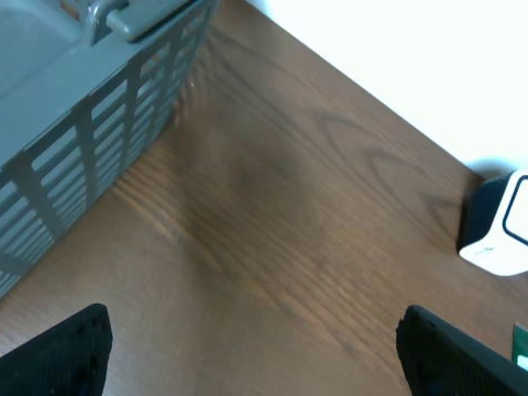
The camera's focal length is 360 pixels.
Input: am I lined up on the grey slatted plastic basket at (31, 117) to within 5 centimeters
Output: no
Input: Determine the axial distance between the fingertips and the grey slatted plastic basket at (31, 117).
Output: roughly 0.039 meters
